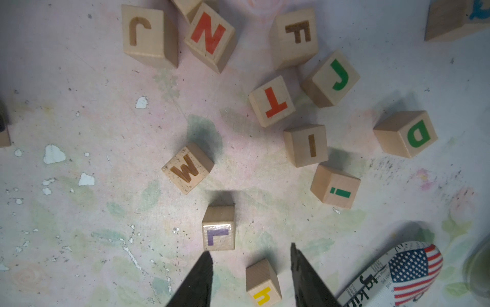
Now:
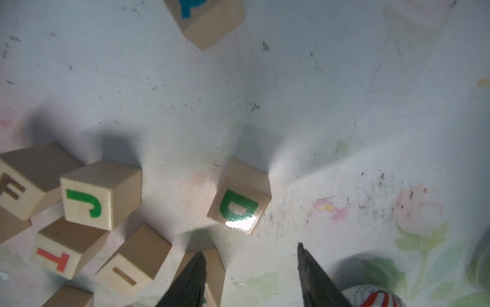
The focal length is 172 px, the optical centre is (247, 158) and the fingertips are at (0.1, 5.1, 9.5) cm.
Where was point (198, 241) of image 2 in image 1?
[334, 160]
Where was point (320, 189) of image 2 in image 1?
[427, 163]
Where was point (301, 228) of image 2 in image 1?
[402, 184]
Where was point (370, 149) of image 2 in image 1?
[463, 151]
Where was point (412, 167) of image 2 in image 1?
[475, 175]
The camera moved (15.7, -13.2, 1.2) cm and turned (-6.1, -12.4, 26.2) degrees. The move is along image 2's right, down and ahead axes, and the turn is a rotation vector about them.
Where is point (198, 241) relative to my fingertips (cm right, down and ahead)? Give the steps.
Same point in image 1: (334, 160)
Lens distortion: small
Corrected for the turn = (334, 160) rotated by (6.1, 12.4, -26.2) degrees = (374, 87)
Parallax in x = 374 − 198 = 176 px
Pixels from centre = 374 − 247 = 127 px
Depth = (focal length × move right − pixels from centre × move ahead) / parallax = (172 × 15.7 − 127 × 1.2) / 176 = (2700.4 − 152.4) / 176 = 2548 / 176 = 14.5 cm
Right of the camera ≈ -4.1 cm
Down from the camera ≈ 6.5 cm
Offset = (right, down, depth) − fingertips = (-4.1, 6.5, 14.5) − (0.1, 5.1, 9.5) = (-4.2, 1.4, 5.0) cm
Between the fingers? no
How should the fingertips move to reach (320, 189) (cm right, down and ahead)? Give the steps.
Same point in image 1: (427, 163)
Lens distortion: small
Corrected for the turn = (427, 163) rotated by (6.1, 12.4, -26.2) degrees = (508, 24)
Parallax in x = 508 − 320 = 188 px
Pixels from centre = 508 − 247 = 261 px
Depth = (focal length × move right − pixels from centre × move ahead) / parallax = (172 × 15.7 − 261 × 1.2) / 188 = (2700.4 − 313.2) / 188 = 2387.2 / 188 = 12.7 cm
Right of the camera ≈ 5.4 cm
Down from the camera ≈ 2.1 cm
Offset = (right, down, depth) − fingertips = (5.4, 2.1, 12.7) − (0.1, 5.1, 9.5) = (5.3, -3.0, 3.2) cm
Between the fingers? no
